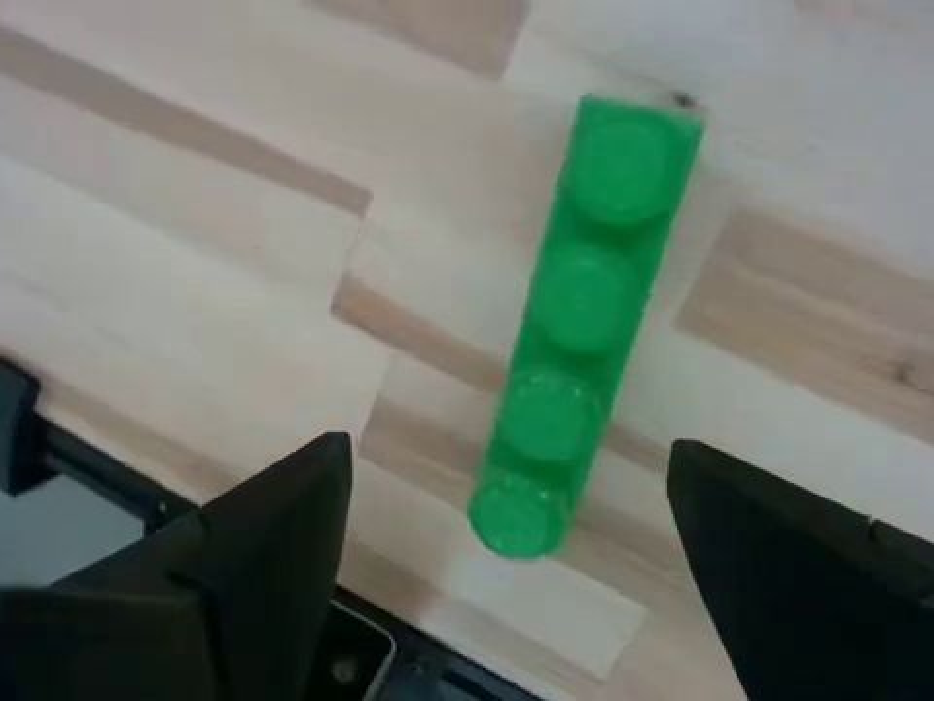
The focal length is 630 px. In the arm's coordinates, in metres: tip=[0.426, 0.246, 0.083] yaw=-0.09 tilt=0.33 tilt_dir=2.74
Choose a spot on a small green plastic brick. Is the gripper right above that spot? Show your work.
Small green plastic brick: at (635, 143)
Spot straight below the gripper: (559, 377)
Offset right in the picture: about 0.014 m
Offset up in the picture: about 0.055 m
Picture right, in the arm's axes = (cos(yaw), sin(yaw)) = (cos(-0.09), sin(-0.09)) = (0.996, -0.090)
Picture up, in the arm's axes = (-sin(yaw), cos(yaw)) = (0.090, 0.996)
Move = offset right * picture right + offset up * picture up = 0.014 * (0.996, -0.090) + 0.055 * (0.090, 0.996) = (0.019, 0.054) m
Target = tip + move = (0.426, 0.246) + (0.019, 0.054) = (0.445, 0.300) m
Length of the move = sqrt(0.019^2 + 0.054^2) = 0.057 m
Lined up (within 0.02 m)? 0.057 >= 0.02, so no
